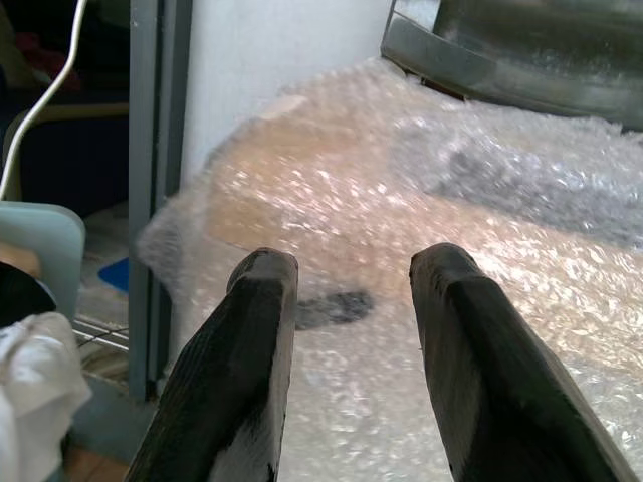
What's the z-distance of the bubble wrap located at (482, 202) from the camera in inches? 7.5 in
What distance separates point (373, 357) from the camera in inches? 8.1 in
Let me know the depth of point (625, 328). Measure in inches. 7.2 in
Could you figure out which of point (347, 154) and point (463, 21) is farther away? point (463, 21)
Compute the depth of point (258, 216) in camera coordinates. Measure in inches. 8.2 in
